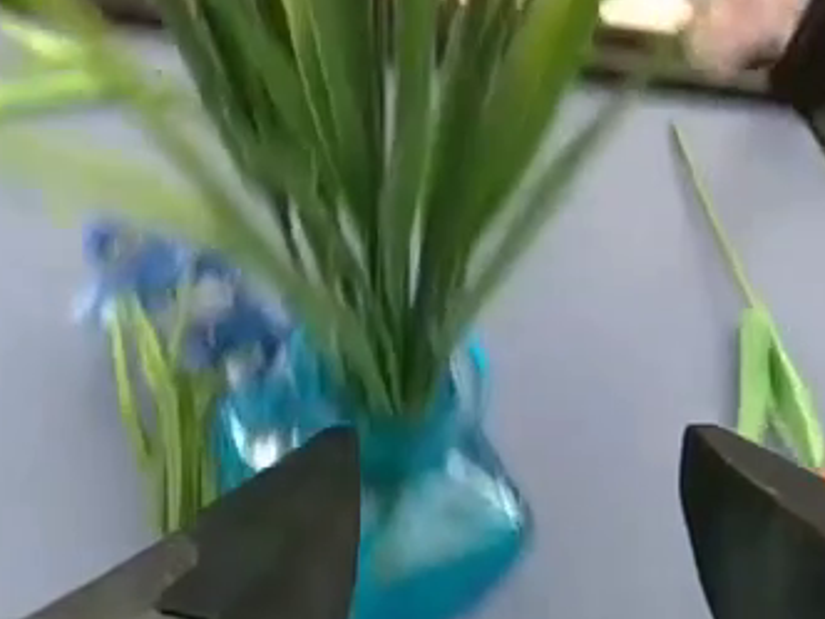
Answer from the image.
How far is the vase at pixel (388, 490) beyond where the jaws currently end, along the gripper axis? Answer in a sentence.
That'd be 6.9 centimetres.

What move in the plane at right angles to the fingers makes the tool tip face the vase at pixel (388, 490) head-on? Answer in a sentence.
Go 2.4 centimetres to the left and 4.6 centimetres down.

